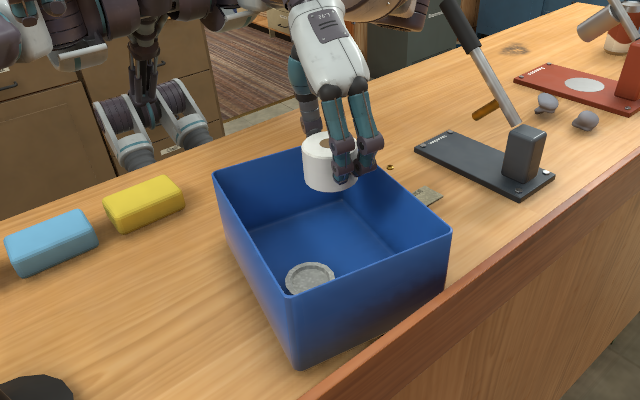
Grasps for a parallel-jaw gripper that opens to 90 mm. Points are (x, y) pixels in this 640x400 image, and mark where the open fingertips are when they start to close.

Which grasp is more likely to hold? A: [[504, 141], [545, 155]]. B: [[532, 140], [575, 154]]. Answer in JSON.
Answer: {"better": "A", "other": "slips"}

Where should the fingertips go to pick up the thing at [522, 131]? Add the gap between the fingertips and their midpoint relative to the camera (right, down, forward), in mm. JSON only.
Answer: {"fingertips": [[502, 141], [545, 157]], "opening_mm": 72, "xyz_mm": [318, -80, 739]}

